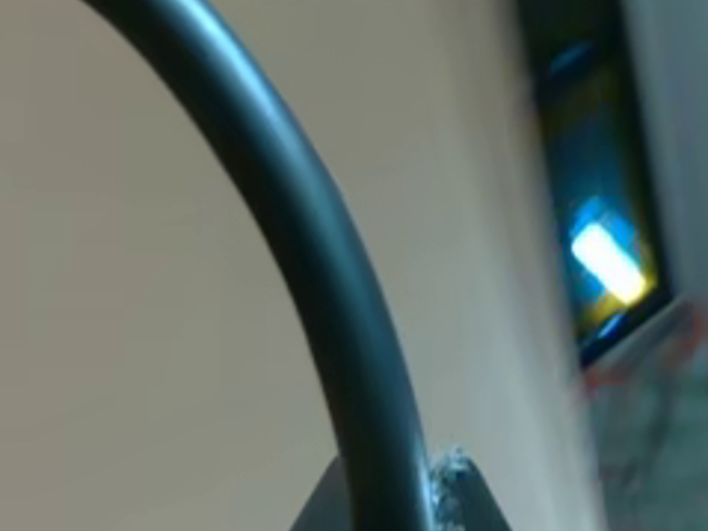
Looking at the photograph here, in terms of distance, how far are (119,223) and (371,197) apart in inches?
5.60

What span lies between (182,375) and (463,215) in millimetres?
189

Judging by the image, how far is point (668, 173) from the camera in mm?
2646

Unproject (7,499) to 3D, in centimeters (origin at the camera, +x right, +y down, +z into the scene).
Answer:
(-17.9, 12.0, 52.5)

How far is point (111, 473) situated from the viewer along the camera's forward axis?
55.0 cm

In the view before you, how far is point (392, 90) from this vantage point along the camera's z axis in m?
0.51

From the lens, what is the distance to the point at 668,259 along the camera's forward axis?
2890mm

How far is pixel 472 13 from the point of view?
509 mm

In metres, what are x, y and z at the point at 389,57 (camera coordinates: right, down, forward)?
(0.019, -0.109, 0.498)

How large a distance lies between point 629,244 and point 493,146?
2.38 meters

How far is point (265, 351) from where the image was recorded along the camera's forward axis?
1.838ft

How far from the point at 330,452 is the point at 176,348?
15.2 cm

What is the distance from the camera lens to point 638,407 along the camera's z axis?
9.038 feet

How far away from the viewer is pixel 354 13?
1.548 feet

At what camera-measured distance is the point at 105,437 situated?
536 mm

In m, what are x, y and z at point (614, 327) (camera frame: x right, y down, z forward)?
(0.800, 0.187, 2.934)

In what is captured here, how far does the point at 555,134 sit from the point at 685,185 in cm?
41.3

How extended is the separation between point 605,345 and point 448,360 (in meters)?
2.39
